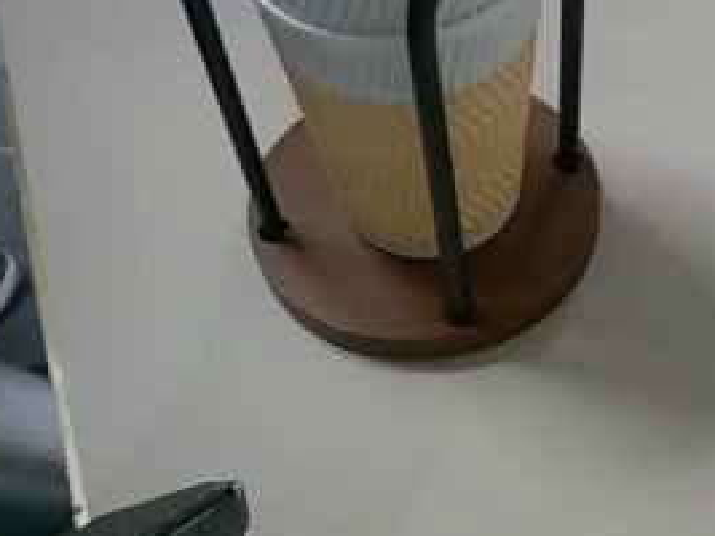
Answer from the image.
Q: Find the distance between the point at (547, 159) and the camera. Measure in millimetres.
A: 314 mm
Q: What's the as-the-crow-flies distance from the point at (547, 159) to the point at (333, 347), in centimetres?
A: 8.5 cm
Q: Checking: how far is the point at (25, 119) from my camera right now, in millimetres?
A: 368 mm
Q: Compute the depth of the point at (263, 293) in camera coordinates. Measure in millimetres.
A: 310 mm
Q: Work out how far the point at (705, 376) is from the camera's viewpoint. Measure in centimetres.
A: 26.9 cm
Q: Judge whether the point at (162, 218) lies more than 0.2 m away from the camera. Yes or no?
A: yes
